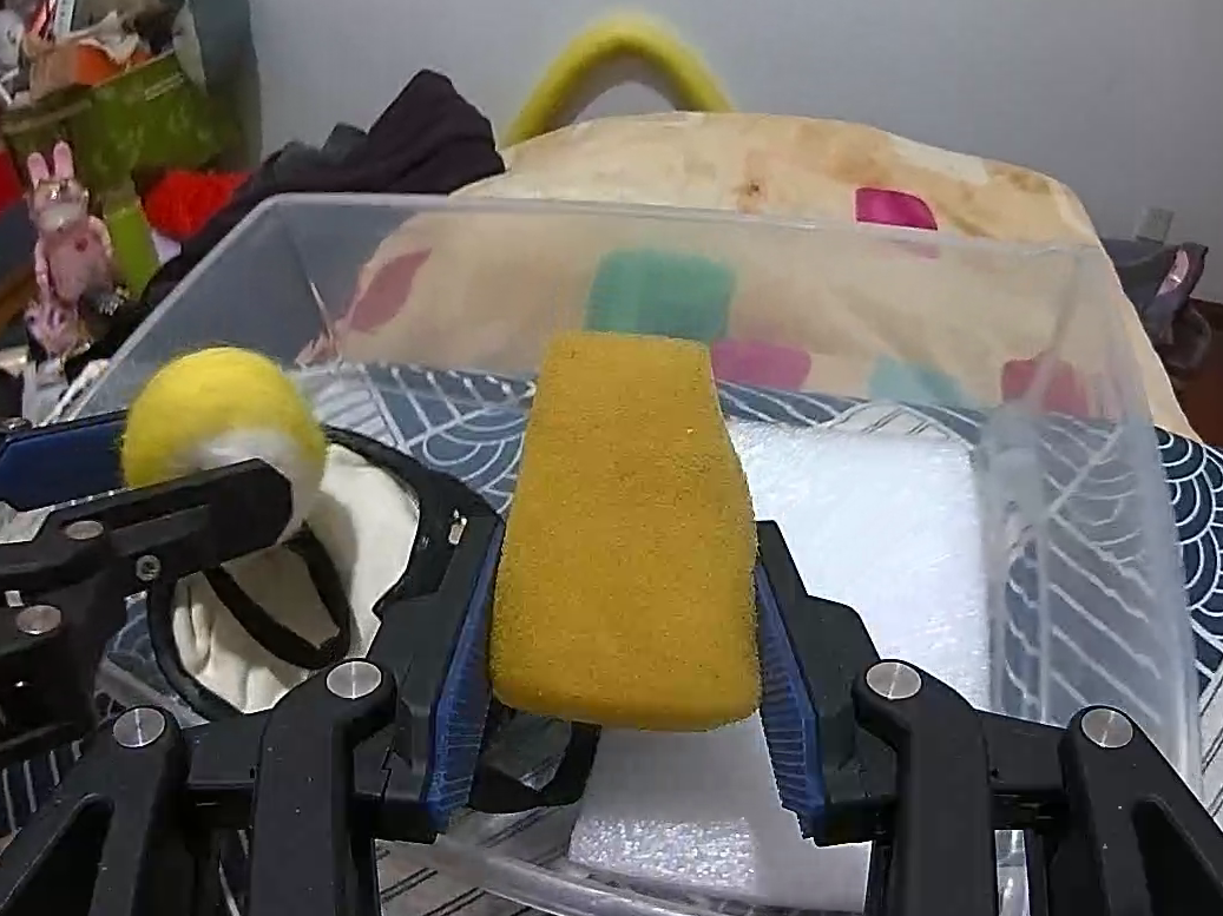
Prompt: Which way across the photo must the yellow sponge at (625,572) be dragged so that it reaches the yellow ball at (212,407)? Answer right or left.
Response: Left.

Prompt: Hey, quick question: would the yellow sponge at (625,572) be too wide for the gripper if the fingers open to 9 cm?
Response: Nope.

Prompt: Horizontally speaking, does the white foam block at (868,498) need to move left or right to be in the middle of the image?
Response: Left.

Prompt: Moving the yellow sponge at (625,572) toward the yellow ball at (212,407): up or down, as seen in the picture?
Response: Up.

Prompt: Depth from the camera, the yellow sponge at (625,572) as reference: is the white foam block at (868,498) farther or closer?
Response: Farther.

